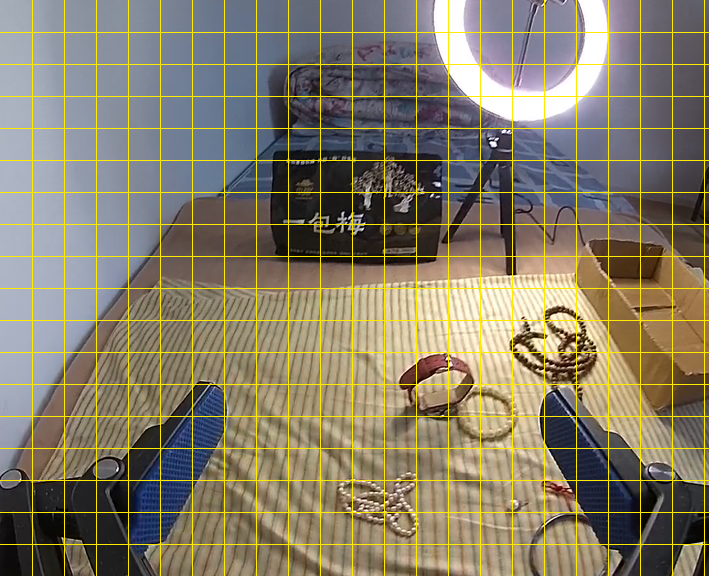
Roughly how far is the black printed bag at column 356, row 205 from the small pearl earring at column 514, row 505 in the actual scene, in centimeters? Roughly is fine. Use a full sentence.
The distance from the black printed bag at column 356, row 205 to the small pearl earring at column 514, row 505 is 40 cm.
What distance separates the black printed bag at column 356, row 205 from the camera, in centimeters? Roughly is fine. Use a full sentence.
The camera is separated from the black printed bag at column 356, row 205 by 51 cm.
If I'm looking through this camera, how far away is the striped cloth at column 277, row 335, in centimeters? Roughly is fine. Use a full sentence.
In camera coordinates, the striped cloth at column 277, row 335 has a depth of 42 cm.
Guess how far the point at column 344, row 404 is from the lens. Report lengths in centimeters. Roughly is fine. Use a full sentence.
Along the camera's viewing axis, the point at column 344, row 404 is 34 cm out.
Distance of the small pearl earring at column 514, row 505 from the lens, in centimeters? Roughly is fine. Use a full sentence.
In this image, the depth of the small pearl earring at column 514, row 505 is roughly 25 cm.
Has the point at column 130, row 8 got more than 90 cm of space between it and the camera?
no
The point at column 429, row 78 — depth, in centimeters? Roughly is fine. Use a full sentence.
From where the picture was taken, the point at column 429, row 78 is about 108 cm away.
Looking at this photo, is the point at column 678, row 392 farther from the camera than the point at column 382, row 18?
no
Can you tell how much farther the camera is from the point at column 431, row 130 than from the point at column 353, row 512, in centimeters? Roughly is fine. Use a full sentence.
Compared with the point at column 353, row 512, the point at column 431, row 130 is farther from the lens by 94 cm.
